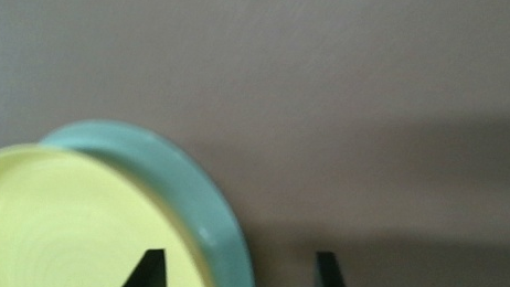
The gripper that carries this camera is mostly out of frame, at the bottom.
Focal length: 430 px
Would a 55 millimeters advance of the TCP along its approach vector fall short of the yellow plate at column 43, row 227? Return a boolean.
true
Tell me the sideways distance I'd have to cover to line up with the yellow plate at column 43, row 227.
125 millimeters to the left
